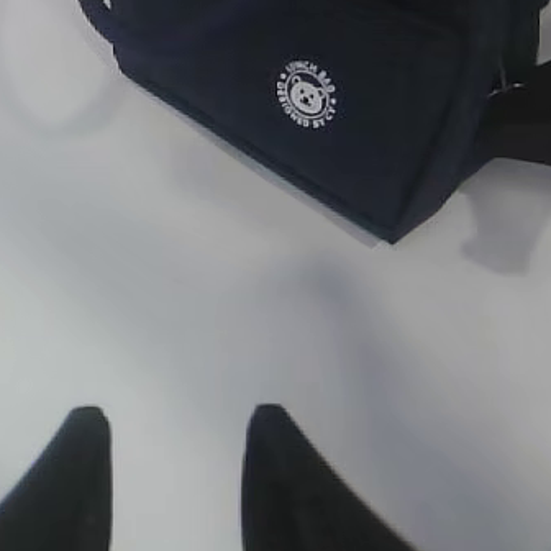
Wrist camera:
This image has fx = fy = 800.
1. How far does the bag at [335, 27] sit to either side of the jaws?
6.6 cm to the right
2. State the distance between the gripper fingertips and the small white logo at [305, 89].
27.9 cm
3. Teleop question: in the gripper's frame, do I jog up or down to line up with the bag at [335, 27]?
up
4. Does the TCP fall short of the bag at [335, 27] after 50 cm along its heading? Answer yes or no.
no
